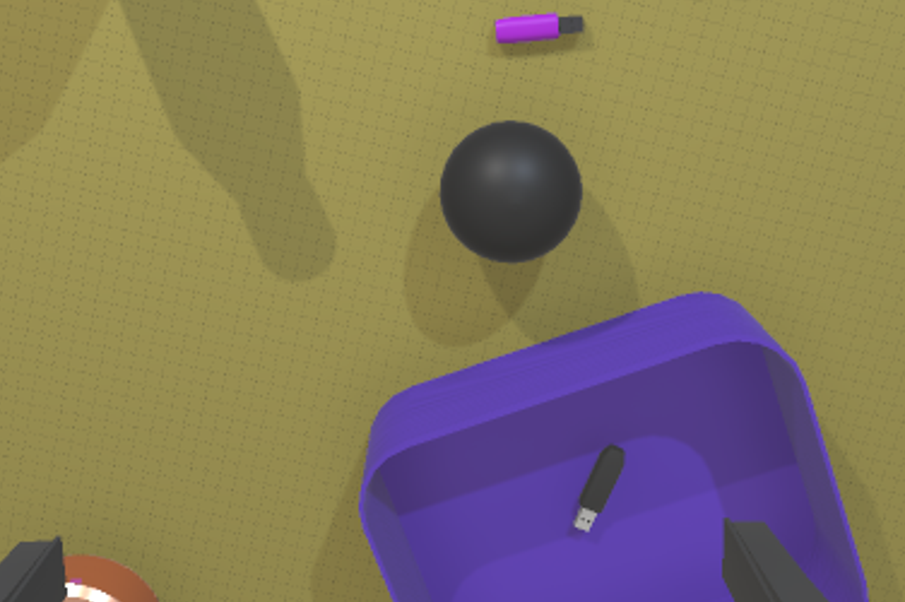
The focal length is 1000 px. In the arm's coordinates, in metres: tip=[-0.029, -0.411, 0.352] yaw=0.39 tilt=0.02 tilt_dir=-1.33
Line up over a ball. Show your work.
Ball: at (511, 191)
Spot straight below the gripper: (428, 170)
Error right in the image ≈ 0.038 m
Error up in the image ≈ 0.002 m
Image right, in the arm's axes = (cos(yaw), sin(yaw)) = (cos(0.39), sin(0.39)) = (0.925, 0.380)
Image up, in the arm's axes = (-sin(yaw), cos(yaw)) = (-0.380, 0.925)
Move = error right · image right + error up · image up = 0.038 · (0.925, 0.380) + 0.002 · (-0.380, 0.925) = (0.034, 0.016) m
Target = tip + move = (-0.029, -0.411) + (0.034, 0.016) = (0.005, -0.395) m
Length of the move = √(0.034² + 0.016²) = 0.038 m
Lined up to begin with (within 0.02 m)? 0.038 ≥ 0.02, so no
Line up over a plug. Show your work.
Plug: at (535, 27)
Spot straight below the gripper: (428, 170)
Error right in the image ≈ 0.053 m
Error up in the image ≈ 0.069 m
Image right, in the arm's axes = (cos(yaw), sin(yaw)) = (cos(0.39), sin(0.39)) = (0.925, 0.380)
Image up, in the arm's axes = (-sin(yaw), cos(yaw)) = (-0.380, 0.925)
Move = error right · image right + error up · image up = 0.053 · (0.925, 0.380) + 0.069 · (-0.380, 0.925) = (0.023, 0.084) m
Target = tip + move = (-0.029, -0.411) + (0.023, 0.084) = (-0.006, -0.327) m
Length of the move = √(0.023² + 0.084²) = 0.087 m
Lined up to begin with (within 0.02 m)? 0.087 ≥ 0.02, so no
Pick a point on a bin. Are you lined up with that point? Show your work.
Bin: at (646, 569)
Spot straight below the gripper: (428, 170)
Error right in the image ≈ 0.112 m
Error up in the image ≈ -0.222 m
Image right, in the arm's axes = (cos(yaw), sin(yaw)) = (cos(0.39), sin(0.39)) = (0.925, 0.380)
Image up, in the arm's axes = (-sin(yaw), cos(yaw)) = (-0.380, 0.925)
Move = error right · image right + error up · image up = 0.112 · (0.925, 0.380) + (-0.222) · (-0.380, 0.925) = (0.188, -0.163) m
Target = tip + move = (-0.029, -0.411) + (0.188, -0.163) = (0.159, -0.574) m
Length of the move = √(0.188² + (-0.163)²) = 0.249 m
Lined up (within 0.02 m)? 0.249 ≥ 0.02, so no
